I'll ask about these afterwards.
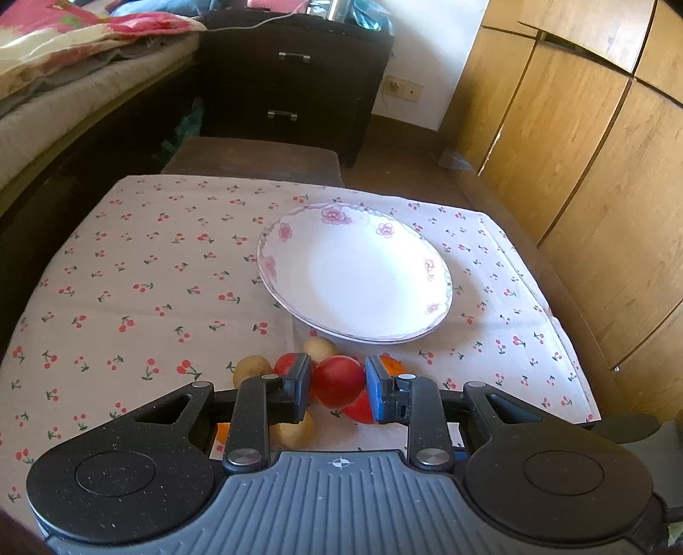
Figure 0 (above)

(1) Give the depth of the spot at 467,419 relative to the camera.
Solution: 91 mm
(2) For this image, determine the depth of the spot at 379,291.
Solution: 304 mm
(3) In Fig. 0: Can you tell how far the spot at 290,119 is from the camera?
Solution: 869 mm
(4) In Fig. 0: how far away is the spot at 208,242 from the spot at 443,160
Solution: 1226 mm
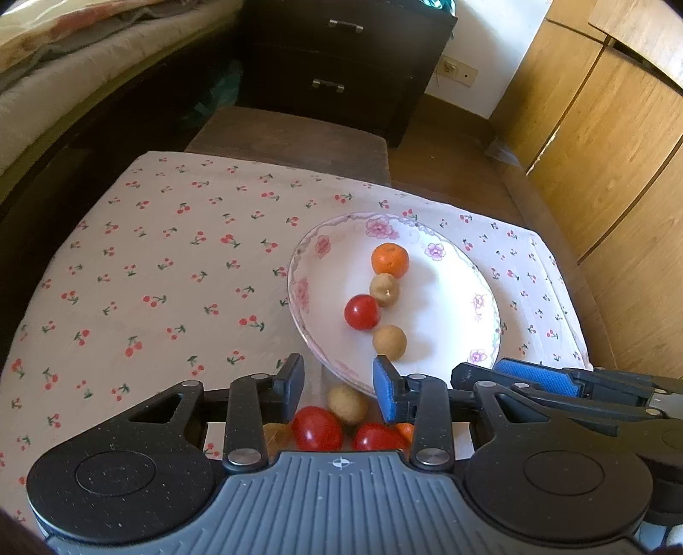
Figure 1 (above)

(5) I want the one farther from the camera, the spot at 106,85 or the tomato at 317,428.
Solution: The spot at 106,85
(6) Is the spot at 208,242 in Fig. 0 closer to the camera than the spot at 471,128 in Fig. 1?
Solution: Yep
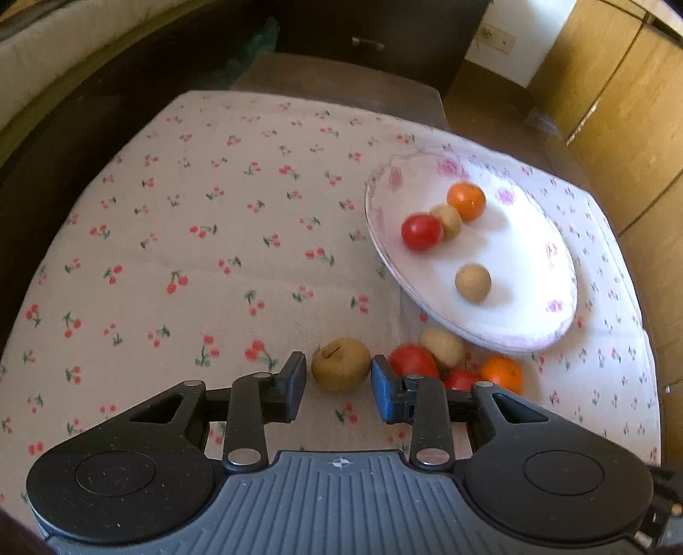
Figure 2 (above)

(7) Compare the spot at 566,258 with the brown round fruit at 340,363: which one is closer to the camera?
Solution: The brown round fruit at 340,363
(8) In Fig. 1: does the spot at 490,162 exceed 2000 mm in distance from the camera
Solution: Nope
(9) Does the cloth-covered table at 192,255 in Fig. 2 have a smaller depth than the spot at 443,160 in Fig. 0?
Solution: Yep
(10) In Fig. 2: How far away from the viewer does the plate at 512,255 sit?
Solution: 241 mm
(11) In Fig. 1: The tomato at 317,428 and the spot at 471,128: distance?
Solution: 1366 mm
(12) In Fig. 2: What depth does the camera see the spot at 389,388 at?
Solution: 110 mm
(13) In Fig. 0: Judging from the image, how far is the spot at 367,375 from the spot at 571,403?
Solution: 275 mm
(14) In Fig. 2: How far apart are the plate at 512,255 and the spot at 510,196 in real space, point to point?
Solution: 60 mm
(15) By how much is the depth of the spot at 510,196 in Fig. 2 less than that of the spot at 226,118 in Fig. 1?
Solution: 146 mm
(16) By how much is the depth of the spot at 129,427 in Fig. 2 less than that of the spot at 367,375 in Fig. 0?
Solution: 79 mm
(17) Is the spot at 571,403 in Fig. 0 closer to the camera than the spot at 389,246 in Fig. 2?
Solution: Nope
